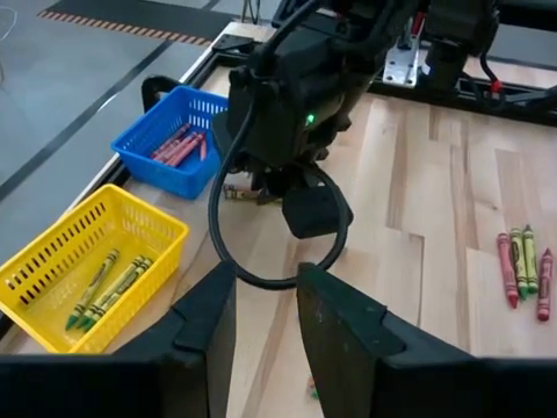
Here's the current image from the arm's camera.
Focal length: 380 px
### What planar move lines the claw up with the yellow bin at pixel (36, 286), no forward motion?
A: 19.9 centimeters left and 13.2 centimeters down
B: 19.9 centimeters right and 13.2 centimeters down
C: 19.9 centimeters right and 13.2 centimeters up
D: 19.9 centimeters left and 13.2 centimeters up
A

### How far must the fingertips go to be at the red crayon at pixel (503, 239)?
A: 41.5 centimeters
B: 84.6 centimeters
A

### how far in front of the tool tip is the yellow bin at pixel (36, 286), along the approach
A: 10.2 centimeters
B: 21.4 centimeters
B

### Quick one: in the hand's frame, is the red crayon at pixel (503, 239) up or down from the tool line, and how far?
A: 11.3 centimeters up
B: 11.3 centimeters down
B

